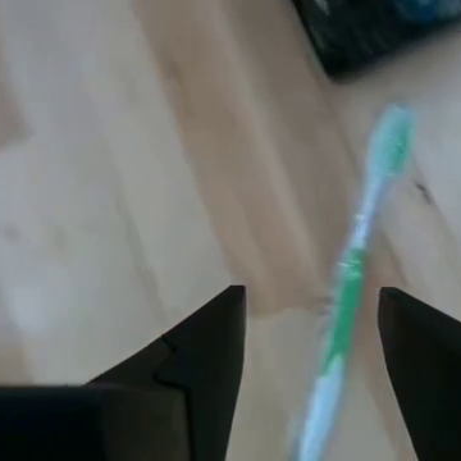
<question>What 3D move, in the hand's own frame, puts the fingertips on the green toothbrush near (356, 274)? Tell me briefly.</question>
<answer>Move 1.1 inches right, 1.3 inches down and 3.2 inches forward.</answer>
